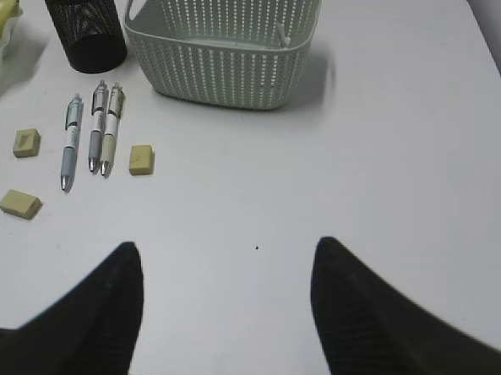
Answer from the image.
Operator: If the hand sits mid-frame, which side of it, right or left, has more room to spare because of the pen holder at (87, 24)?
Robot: Right.
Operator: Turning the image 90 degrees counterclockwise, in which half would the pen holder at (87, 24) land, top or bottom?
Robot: Bottom.
